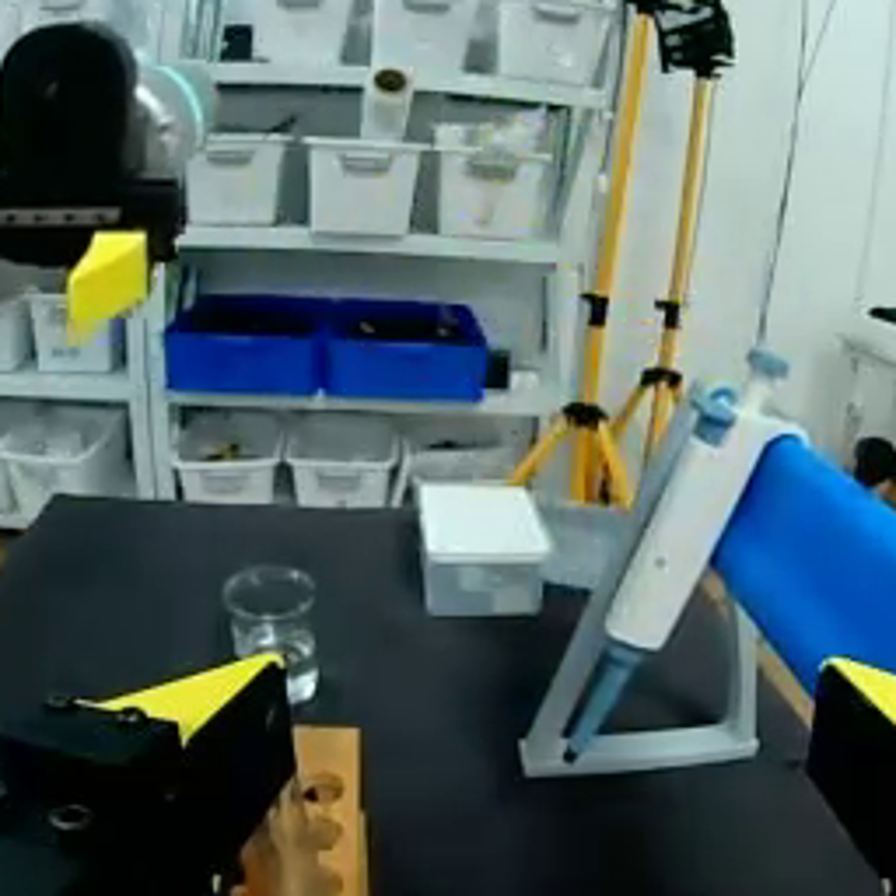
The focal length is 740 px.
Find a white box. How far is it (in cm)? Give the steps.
Position in the image: (484, 537)
Edge pixels: (425, 549), (547, 549)
Span in pixels = 547 - 425 = 122 px
Physical span: about 10.2 cm
Distance from the camera = focal length * physical span / span in pixels = 740 * 10.2 / 122 = 61.9 cm
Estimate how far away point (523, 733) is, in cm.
48.2
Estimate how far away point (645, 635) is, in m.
0.32
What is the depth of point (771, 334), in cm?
269.7
